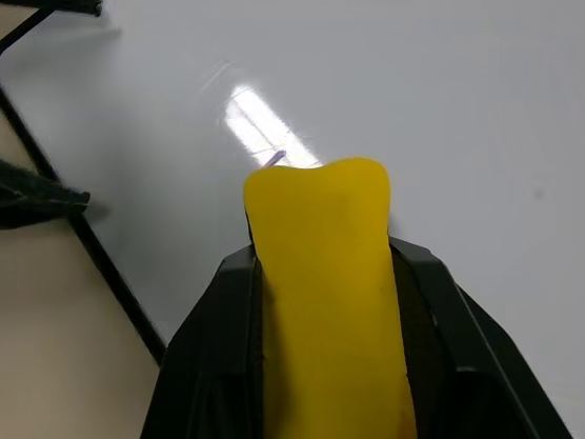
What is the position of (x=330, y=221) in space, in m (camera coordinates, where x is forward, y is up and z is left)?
(0.093, 0.000, -0.009)

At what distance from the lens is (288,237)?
92 millimetres

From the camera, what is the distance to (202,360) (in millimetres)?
63

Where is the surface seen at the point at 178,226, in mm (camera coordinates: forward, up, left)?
(116, -2, 32)

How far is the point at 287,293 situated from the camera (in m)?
0.087

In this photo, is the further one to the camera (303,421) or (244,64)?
(244,64)

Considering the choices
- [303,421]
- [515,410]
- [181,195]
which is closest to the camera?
[515,410]

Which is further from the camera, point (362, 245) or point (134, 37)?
point (134, 37)

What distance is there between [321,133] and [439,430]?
0.082 m

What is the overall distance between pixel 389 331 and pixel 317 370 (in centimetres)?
1.7

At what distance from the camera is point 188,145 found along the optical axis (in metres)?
0.123

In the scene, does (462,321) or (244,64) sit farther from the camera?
(244,64)

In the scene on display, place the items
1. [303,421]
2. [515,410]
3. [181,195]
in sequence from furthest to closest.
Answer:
[181,195]
[303,421]
[515,410]

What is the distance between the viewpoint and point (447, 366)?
0.062 m

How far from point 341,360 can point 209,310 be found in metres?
0.029

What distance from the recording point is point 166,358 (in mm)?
65

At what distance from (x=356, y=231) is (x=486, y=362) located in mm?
39

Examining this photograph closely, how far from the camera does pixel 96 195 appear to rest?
0.396 ft

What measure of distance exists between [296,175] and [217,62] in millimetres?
56

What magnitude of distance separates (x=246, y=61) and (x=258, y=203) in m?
0.057

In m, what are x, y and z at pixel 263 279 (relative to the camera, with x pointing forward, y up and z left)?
(0.088, -0.013, 0.006)

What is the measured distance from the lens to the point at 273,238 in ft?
0.301

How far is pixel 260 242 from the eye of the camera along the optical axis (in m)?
0.092
